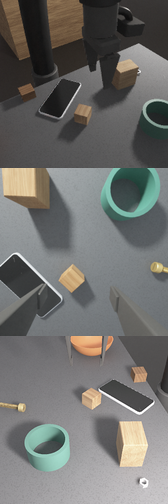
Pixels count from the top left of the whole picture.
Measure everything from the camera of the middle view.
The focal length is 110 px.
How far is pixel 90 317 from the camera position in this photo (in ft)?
0.893

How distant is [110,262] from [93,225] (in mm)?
91

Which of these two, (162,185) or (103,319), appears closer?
(162,185)

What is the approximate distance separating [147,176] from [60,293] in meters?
0.289

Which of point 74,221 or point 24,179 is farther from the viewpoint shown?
point 74,221

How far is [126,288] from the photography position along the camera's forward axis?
26.3 cm

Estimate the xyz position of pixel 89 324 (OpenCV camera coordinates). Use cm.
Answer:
(1.3, 17.9, 27.5)

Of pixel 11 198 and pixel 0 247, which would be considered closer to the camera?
pixel 11 198

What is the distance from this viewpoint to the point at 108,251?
0.816ft

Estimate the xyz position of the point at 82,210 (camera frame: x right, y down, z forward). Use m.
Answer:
(-0.002, -0.086, 0.234)

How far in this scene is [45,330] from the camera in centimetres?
27.4

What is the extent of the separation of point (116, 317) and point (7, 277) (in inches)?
10.66

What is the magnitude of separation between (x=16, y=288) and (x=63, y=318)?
0.132 m

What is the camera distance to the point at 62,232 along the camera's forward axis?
24.0 centimetres

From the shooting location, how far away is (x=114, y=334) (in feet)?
0.921

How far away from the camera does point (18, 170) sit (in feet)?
0.511

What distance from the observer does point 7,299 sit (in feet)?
0.853

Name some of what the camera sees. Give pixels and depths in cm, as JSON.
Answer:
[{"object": "cube", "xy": [72, 278], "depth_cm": 21.8}, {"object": "phone", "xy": [27, 281], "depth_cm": 24.6}, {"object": "block", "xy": [27, 186], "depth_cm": 15.9}]
